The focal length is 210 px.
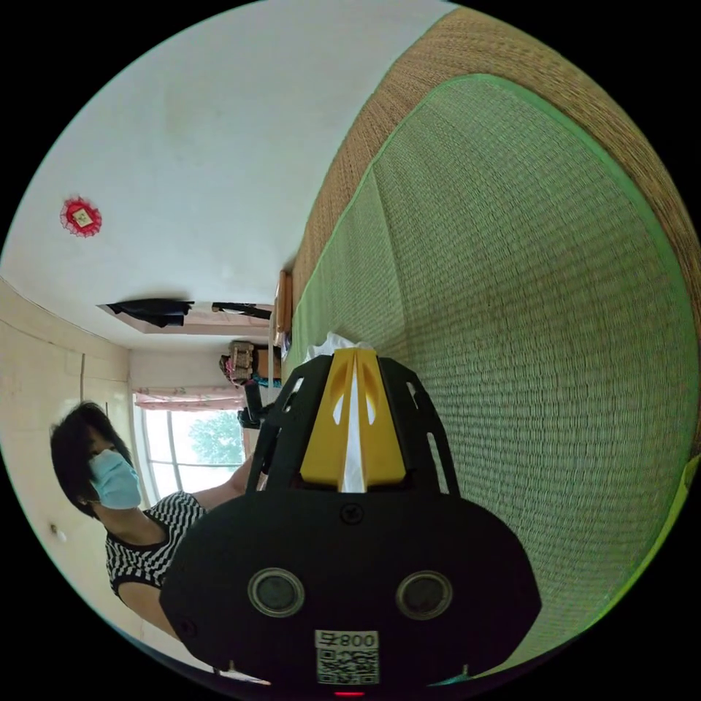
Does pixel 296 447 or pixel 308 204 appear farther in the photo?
pixel 308 204

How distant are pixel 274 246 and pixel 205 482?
15.809ft

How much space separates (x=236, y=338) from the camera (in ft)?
8.654

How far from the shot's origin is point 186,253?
0.701 metres

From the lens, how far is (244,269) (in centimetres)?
95.7

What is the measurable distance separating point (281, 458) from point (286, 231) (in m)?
0.878

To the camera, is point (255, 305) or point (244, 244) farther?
point (255, 305)

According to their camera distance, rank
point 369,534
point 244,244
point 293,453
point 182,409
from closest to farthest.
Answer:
1. point 369,534
2. point 293,453
3. point 244,244
4. point 182,409

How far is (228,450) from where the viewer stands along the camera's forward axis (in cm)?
346.1

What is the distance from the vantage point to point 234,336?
2.553 meters

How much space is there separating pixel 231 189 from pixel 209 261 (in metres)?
0.500

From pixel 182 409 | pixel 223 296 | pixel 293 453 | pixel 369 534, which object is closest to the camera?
pixel 369 534

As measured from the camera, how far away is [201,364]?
10.367ft

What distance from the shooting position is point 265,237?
2.411ft

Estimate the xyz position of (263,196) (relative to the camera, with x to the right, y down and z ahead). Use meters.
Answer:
(-0.293, -0.519, 0.512)

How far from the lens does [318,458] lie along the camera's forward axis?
64mm

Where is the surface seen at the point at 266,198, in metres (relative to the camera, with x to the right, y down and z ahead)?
(-0.288, -0.520, 0.526)

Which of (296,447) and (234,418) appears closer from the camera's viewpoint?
(296,447)

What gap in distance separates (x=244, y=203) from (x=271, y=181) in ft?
0.445

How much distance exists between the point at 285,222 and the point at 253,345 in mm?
2592

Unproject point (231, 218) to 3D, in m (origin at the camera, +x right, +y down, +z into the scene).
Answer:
(-0.455, -0.505, 0.580)

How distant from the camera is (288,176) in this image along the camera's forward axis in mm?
453

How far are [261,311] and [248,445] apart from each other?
3.123 metres
